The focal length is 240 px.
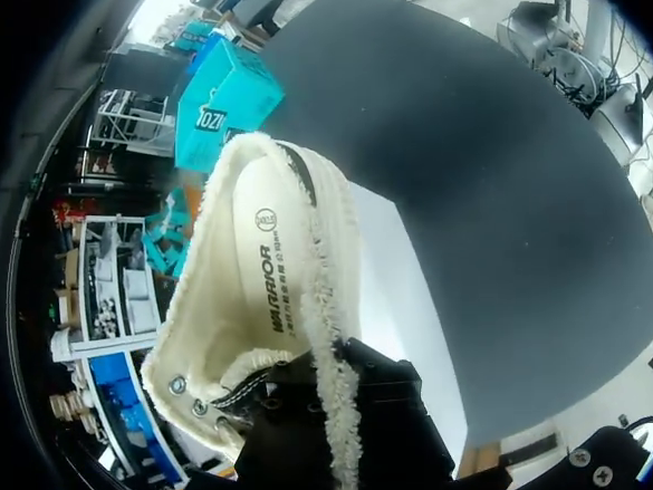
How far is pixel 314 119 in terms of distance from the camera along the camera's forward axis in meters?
0.419

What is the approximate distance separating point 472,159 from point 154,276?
227.2 centimetres

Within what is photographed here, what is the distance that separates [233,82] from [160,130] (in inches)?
143.73

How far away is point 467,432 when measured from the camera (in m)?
0.222

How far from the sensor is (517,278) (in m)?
0.217

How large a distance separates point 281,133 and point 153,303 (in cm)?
187.5

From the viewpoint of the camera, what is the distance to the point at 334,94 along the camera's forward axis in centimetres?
39.3

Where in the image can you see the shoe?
[256,295]

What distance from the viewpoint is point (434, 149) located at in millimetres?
286

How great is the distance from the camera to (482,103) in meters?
0.237

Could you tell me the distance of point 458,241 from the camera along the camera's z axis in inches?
10.50

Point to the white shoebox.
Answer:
(413, 317)

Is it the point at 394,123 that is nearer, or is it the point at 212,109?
the point at 394,123

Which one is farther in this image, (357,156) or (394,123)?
(357,156)

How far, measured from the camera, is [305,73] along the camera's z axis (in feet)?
1.464

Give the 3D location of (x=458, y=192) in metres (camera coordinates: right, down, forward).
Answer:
(0.170, -0.071, 0.268)

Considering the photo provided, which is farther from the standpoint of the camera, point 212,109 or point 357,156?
point 212,109

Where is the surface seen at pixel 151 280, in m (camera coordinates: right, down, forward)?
(-1.537, 0.283, 1.624)

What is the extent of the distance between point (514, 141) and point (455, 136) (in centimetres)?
8.5
